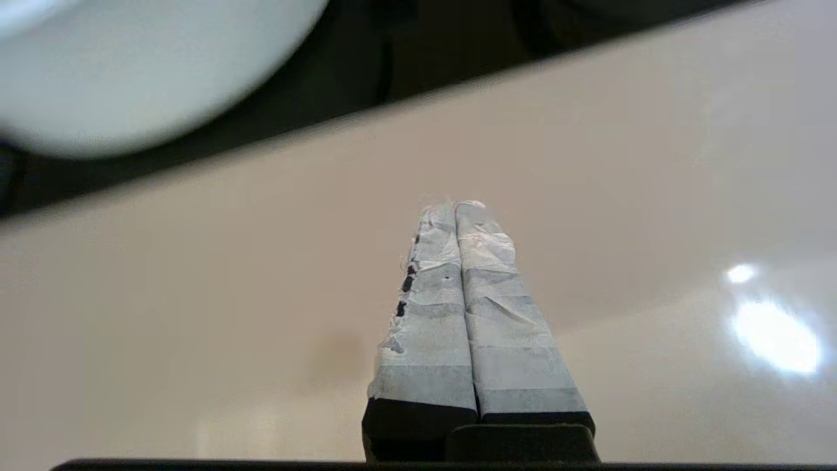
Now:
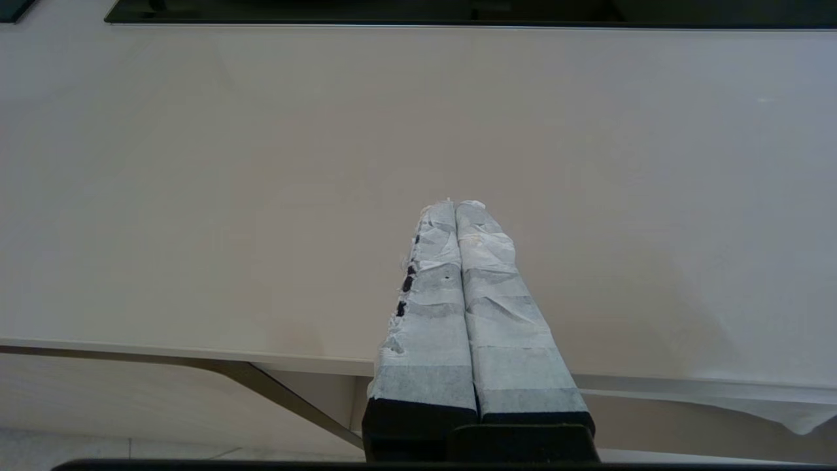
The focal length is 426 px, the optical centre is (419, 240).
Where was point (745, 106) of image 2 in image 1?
[740, 130]
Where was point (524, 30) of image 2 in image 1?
[447, 88]
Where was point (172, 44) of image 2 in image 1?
[34, 234]
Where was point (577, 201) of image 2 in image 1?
[574, 339]
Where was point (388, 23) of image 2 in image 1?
[283, 125]
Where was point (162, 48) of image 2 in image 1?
[23, 243]
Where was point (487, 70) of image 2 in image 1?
[419, 165]
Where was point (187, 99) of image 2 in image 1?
[76, 315]
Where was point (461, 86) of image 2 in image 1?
[393, 199]
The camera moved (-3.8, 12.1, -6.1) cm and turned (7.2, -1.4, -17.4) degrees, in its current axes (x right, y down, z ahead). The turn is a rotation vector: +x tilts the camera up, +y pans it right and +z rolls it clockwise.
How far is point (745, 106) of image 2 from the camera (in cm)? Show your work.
Match in image 1: (740, 130)
Lens distortion: small
Without the rotation = (740, 130) rotated by (-7.2, 1.4, 17.4) degrees = (764, 286)
Shift in y = 286 - 106 = 180 px
Pixels from centre = 286 - 240 = 46 px
Depth = (focal length · move down - pixels from centre · move ahead) / shift = (426 · 12.1 - 46 · (-6.1)) / 180 = (5154.6 - (-280.6)) / 180 = 5435.2 / 180 = 30.2 cm
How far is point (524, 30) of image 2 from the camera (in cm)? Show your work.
Match in image 1: (447, 88)
Lens distortion: small
Without the rotation = (447, 88) rotated by (-7.2, 1.4, 17.4) degrees = (491, 161)
Shift in y = 161 - 30 = 131 px
Pixels from centre = 161 - 240 = -79 px
Depth = (focal length · move down - pixels from centre · move ahead) / shift = (426 · 12.1 - (-79) · (-6.1)) / 131 = (5154.6 - 481.9) / 131 = 4672.7 / 131 = 35.7 cm
